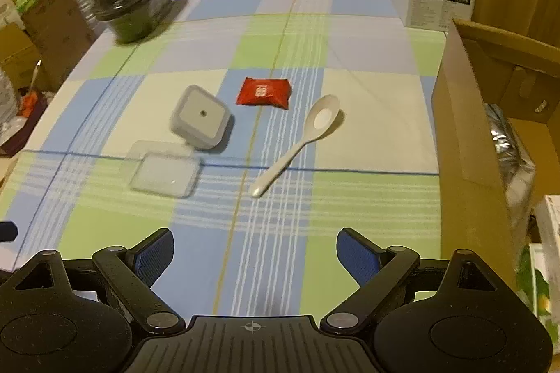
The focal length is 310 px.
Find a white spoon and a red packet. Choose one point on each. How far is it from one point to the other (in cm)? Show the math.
White spoon: at (322, 114), depth: about 36.7 cm
Red packet: at (258, 92), depth: about 39.6 cm
Offset in the image plane: about 8.4 cm
Depth offset = 39.6 - 36.7 = 2.9 cm
Total distance = sqrt(offset in the image plane^2 + depth offset^2) = sqrt(8.4^2 + 2.9^2) = 8.9 cm
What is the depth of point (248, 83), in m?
0.415
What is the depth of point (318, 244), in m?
0.283
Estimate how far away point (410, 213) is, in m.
0.282
